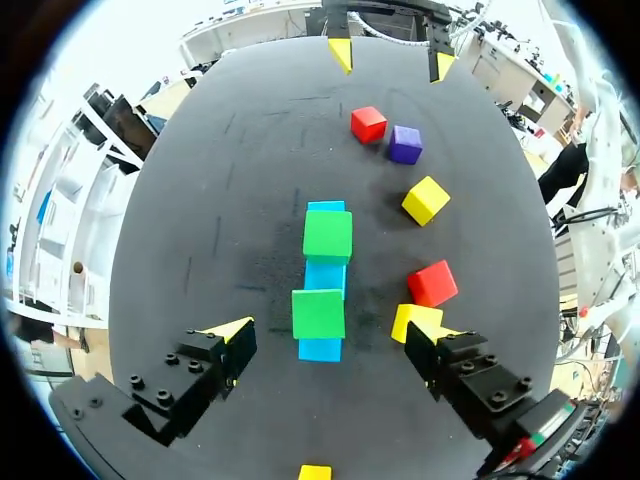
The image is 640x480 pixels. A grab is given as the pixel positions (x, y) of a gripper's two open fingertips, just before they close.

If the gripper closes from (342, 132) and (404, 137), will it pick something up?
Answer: No

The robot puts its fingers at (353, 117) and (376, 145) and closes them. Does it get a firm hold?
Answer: Yes

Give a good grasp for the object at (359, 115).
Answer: [[348, 116], [374, 149]]

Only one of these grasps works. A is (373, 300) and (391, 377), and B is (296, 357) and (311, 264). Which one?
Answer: B

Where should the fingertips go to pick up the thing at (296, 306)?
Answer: [[286, 312], [357, 311]]

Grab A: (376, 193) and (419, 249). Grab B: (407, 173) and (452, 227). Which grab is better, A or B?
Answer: B

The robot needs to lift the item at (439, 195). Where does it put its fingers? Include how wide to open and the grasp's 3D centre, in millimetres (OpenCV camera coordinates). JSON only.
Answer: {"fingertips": [[408, 176], [447, 228]], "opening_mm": 67, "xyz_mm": [100, -44, 194]}

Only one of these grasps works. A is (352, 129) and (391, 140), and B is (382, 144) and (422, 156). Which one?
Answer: B

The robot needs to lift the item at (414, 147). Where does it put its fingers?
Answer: [[380, 146], [423, 153]]

